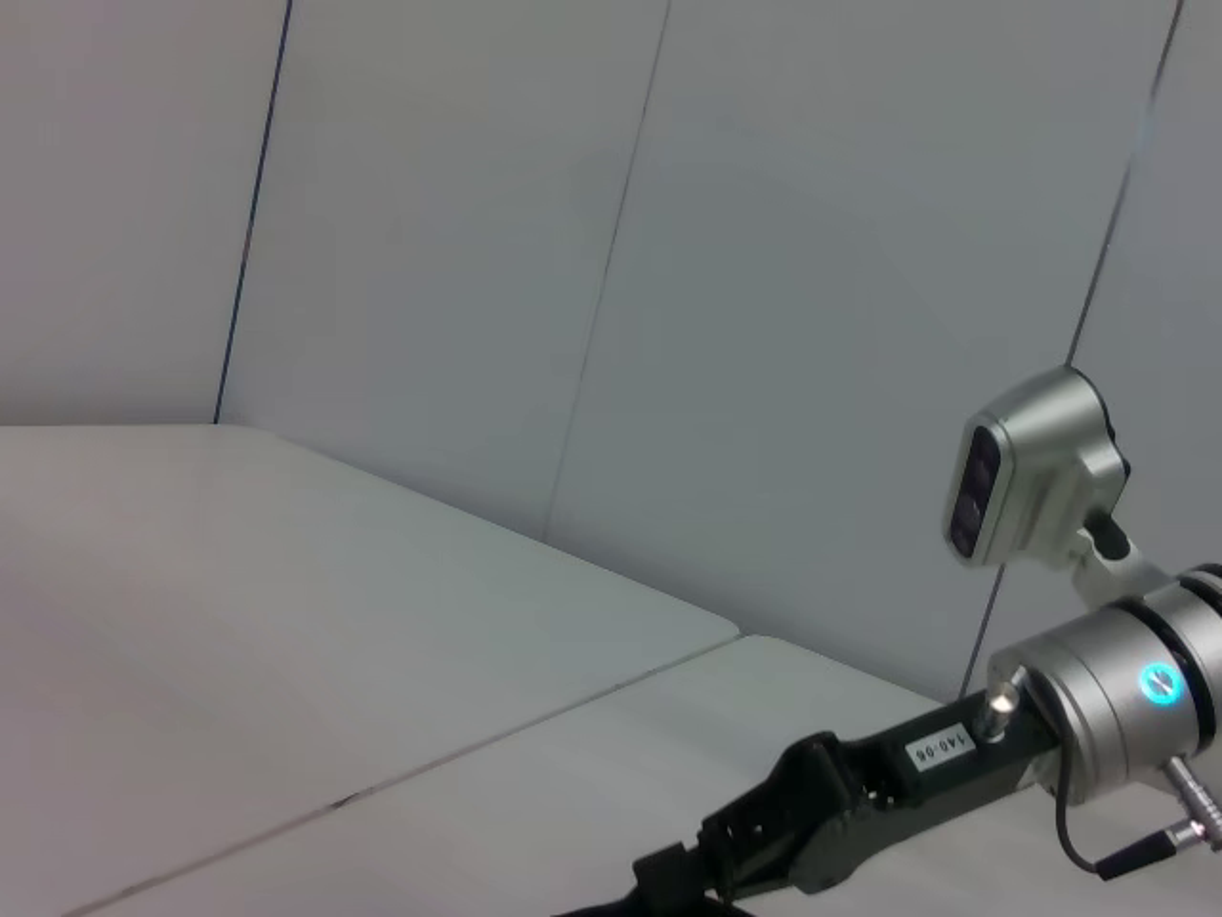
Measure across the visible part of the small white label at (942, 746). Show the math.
Actual size: about 2.3 cm
Endpoints: (911, 760), (969, 735)
Apparent size = sqrt((969 - 911)^2 + (760 - 735)^2) = 63 px
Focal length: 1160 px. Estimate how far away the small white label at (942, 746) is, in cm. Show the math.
Depth = focal length * actual size / apparent size = 1160 * 2.3 / 63 = 42.3 cm
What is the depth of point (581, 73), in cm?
97.3
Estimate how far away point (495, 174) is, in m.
1.016
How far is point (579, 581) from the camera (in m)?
0.930
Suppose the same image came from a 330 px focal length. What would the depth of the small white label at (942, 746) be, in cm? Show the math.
Depth = focal length * actual size / apparent size = 330 * 2.3 / 63 = 12.0 cm
